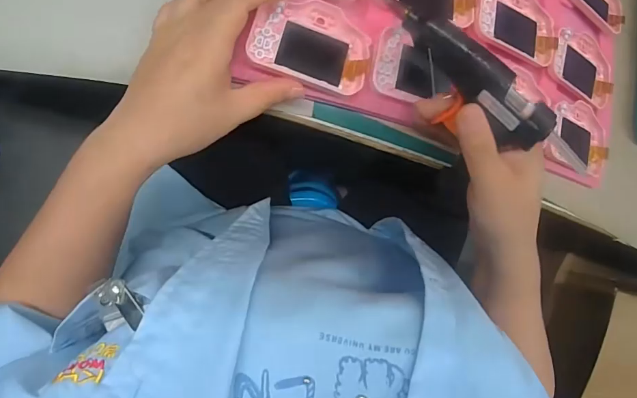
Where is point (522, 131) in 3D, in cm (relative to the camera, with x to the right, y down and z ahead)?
(12.4, -3.8, 22.8)

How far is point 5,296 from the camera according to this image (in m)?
0.248

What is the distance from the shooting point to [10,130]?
34.63 inches

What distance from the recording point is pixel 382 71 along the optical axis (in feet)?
0.947

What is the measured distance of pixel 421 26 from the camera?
231mm

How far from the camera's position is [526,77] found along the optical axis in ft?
1.016

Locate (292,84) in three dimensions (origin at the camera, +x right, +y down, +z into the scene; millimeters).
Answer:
(-16, -75, 269)

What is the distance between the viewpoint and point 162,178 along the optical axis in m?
0.430

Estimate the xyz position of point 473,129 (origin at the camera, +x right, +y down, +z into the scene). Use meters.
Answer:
(0.093, -0.040, 0.235)

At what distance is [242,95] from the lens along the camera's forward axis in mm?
253

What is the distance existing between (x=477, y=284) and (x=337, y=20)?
0.228 m

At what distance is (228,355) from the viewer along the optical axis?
161 millimetres

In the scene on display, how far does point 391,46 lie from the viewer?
11.27 inches
